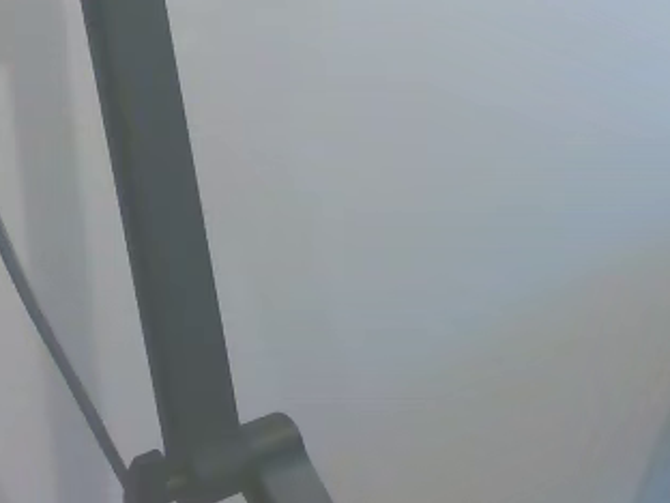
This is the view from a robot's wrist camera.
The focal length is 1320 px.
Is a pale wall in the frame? Yes.
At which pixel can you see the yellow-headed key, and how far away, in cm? The camera can't see the yellow-headed key from here.
